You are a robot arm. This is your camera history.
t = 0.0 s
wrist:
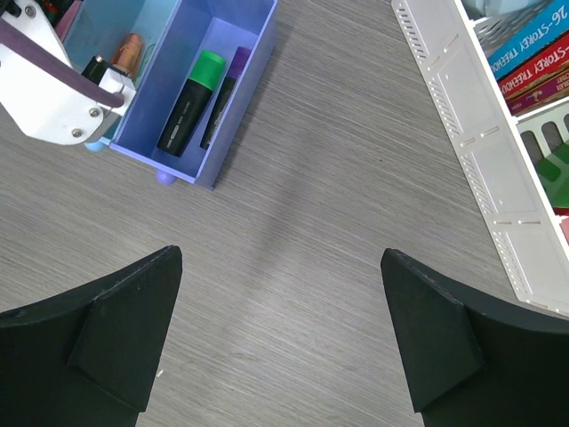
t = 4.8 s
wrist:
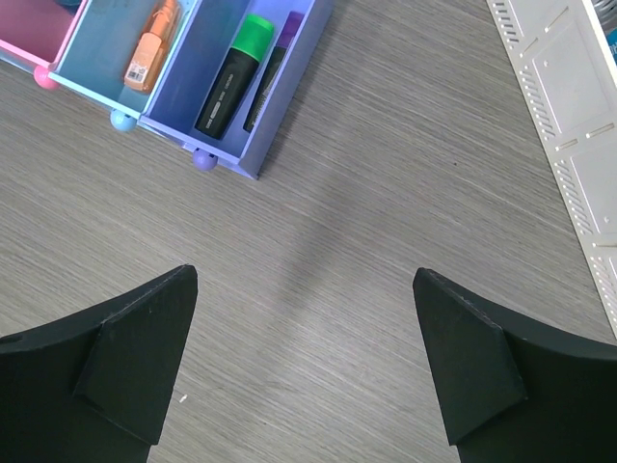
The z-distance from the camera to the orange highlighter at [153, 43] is 0.31 meters.
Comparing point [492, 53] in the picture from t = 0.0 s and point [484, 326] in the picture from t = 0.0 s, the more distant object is point [492, 53] in the picture from t = 0.0 s.
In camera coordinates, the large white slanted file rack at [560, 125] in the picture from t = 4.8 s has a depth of 0.28 meters.
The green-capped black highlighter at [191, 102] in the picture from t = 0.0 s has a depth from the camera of 0.33 meters.
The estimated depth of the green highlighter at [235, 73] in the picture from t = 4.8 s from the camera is 0.31 meters.
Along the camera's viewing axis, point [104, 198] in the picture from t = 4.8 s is 0.33 meters out.
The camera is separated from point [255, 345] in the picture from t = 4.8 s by 0.32 meters.
